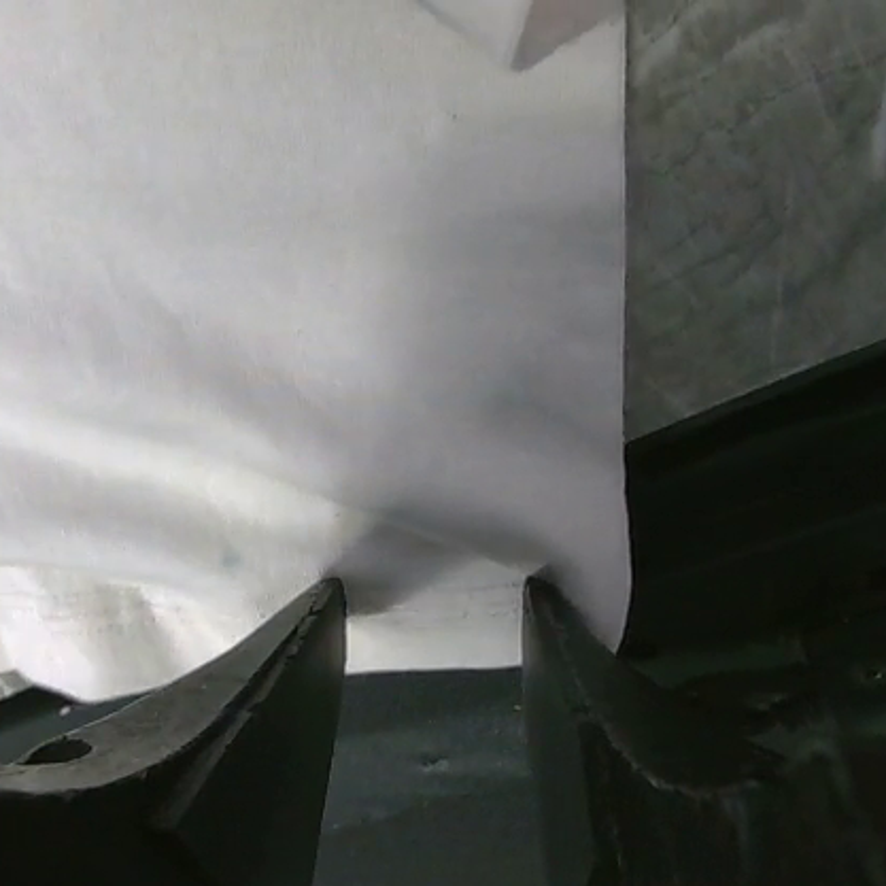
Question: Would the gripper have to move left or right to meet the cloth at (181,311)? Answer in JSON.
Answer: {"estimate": "left"}

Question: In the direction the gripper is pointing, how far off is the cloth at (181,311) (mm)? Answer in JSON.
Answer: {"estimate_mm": 15}

